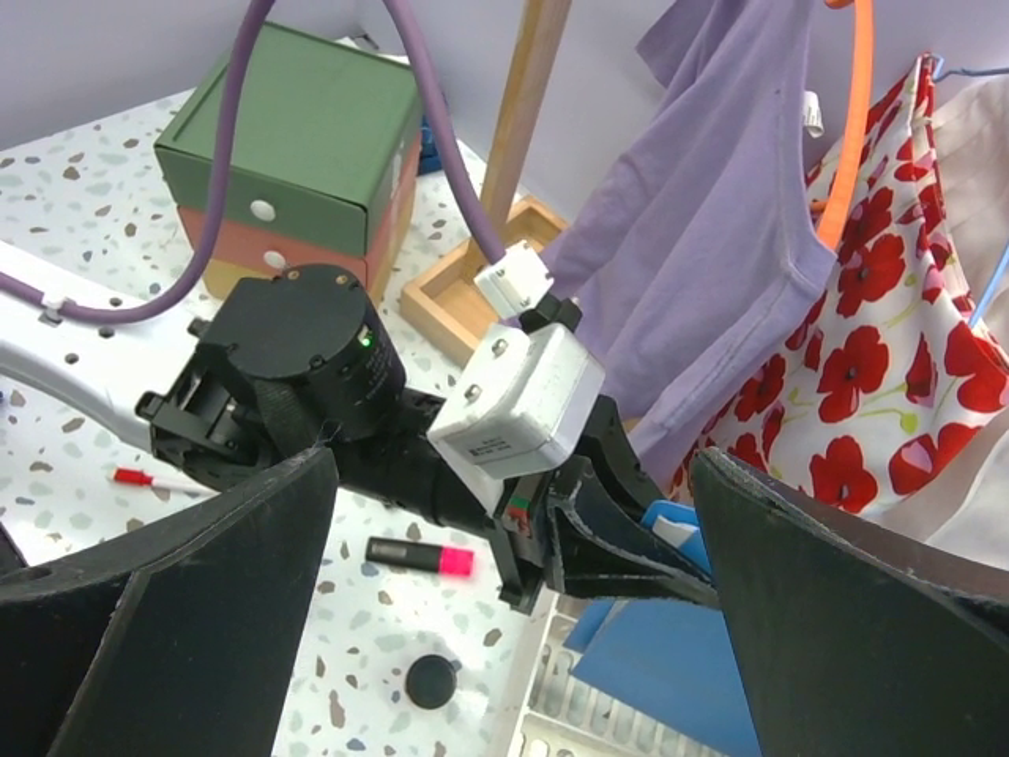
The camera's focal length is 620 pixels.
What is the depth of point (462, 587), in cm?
61.7
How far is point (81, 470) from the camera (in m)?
0.59
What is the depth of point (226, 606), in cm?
9.4
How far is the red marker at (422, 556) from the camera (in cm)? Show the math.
Physical span ≈ 10.5 cm
Opposite edges: (366, 549), (472, 564)
Span in the image = √((472 − 366)² + (564 − 549)²) = 107 px
Depth = focal length × physical span / span in the image = 620 × 10.5 / 107 = 60.8 cm
